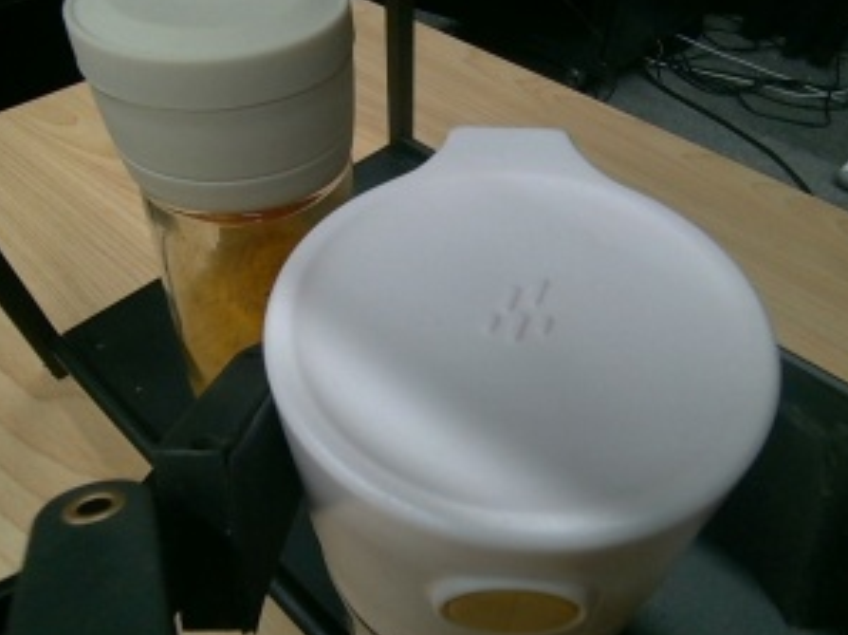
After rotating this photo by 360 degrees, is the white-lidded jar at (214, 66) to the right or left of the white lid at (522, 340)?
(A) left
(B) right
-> (A) left
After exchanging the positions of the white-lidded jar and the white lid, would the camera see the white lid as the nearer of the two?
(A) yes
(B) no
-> (B) no
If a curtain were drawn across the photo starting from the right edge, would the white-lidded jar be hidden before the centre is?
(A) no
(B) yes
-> (A) no
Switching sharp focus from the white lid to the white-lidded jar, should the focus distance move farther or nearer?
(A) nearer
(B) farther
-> (B) farther
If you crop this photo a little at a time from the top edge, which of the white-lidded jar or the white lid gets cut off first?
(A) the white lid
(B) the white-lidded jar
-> (B) the white-lidded jar
